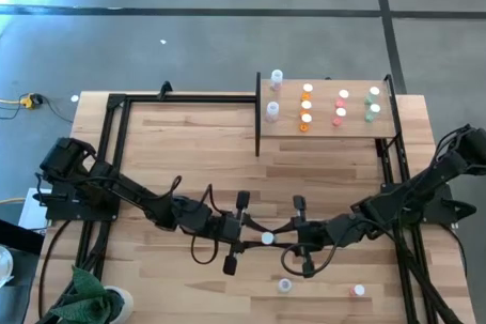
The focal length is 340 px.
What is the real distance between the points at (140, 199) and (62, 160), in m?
0.17
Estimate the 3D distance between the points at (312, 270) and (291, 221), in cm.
11.0
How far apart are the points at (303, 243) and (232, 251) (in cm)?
17.1
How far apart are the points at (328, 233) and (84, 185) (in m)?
0.51
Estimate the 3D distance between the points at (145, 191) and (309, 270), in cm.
38.6
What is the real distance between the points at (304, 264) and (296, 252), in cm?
3.1
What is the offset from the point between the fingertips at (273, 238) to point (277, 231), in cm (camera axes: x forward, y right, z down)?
-0.4, 0.7, -1.8
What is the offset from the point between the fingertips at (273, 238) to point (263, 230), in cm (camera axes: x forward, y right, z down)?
-0.6, -2.5, -2.1
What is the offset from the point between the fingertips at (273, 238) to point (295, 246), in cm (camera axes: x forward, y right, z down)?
-4.1, 4.3, 0.6
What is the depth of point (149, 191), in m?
0.74
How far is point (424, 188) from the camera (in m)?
0.68
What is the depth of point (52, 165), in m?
0.65
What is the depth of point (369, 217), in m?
0.72
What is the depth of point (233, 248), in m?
0.77
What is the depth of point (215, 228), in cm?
75.6
